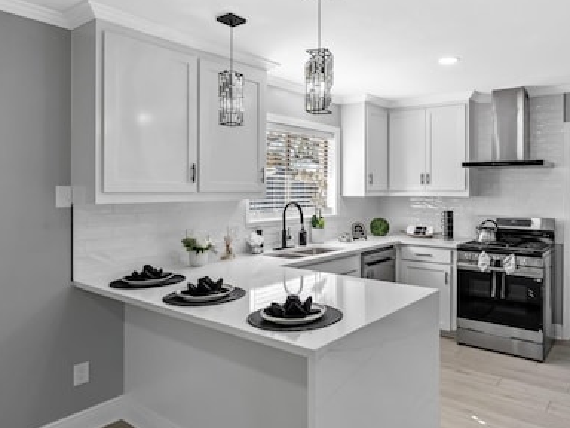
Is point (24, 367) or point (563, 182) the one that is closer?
point (24, 367)

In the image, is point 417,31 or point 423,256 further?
point 423,256

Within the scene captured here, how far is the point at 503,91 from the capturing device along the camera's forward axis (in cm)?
400

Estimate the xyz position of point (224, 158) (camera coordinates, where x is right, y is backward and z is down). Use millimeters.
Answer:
(-395, -3202, -395)

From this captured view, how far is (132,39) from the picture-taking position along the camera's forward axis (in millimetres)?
2673

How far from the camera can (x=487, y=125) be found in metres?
4.38

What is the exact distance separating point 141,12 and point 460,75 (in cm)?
252

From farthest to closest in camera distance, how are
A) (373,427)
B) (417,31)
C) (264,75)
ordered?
1. (264,75)
2. (417,31)
3. (373,427)

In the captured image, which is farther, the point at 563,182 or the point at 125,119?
the point at 563,182

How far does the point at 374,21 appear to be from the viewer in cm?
249

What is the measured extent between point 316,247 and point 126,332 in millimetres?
1708

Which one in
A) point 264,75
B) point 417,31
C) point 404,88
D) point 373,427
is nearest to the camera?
point 373,427

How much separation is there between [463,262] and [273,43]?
8.36 feet

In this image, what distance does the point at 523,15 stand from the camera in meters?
2.28

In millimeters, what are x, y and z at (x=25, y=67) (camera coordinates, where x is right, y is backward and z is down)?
(-1378, -2649, -807)

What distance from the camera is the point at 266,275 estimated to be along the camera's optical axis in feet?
9.65

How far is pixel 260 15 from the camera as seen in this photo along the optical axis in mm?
2507

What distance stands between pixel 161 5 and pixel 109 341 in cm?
203

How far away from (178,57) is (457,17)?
1.72 meters

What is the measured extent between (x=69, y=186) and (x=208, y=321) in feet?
4.52

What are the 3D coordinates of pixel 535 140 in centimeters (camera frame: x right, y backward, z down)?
(248, -406, -72)

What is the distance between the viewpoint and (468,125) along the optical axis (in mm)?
4240

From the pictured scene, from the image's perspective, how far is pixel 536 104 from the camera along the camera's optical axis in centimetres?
403
